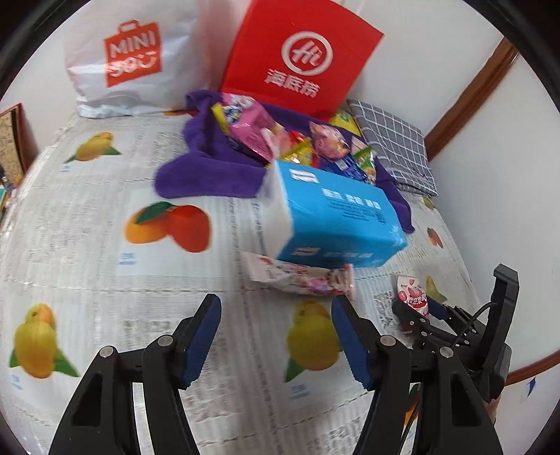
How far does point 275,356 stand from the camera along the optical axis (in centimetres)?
15.0

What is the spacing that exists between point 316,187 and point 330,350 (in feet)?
0.47

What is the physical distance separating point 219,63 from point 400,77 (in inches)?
17.95

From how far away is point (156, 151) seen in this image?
0.709ft

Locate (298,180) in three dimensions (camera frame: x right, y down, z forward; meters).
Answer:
(0.019, -0.054, 0.182)

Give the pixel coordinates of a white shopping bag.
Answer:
[123,67]

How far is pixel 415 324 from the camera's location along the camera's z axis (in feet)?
0.61

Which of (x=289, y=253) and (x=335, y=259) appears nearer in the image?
(x=289, y=253)

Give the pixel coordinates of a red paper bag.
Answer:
[301, 56]

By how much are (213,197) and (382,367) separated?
0.675 feet

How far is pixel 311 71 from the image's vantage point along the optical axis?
0.904 ft

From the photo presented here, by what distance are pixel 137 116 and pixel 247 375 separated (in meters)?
0.37

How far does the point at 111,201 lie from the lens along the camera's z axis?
0.533 feet

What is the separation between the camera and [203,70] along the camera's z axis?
246 mm

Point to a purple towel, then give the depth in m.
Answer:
[207,172], 0.189 m

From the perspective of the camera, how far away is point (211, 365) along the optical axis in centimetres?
12.9

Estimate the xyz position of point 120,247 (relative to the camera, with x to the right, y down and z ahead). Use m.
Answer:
(-0.131, 0.003, 0.147)

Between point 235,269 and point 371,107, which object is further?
point 371,107

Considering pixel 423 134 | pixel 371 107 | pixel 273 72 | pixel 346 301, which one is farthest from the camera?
pixel 423 134

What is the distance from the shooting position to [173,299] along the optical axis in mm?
145
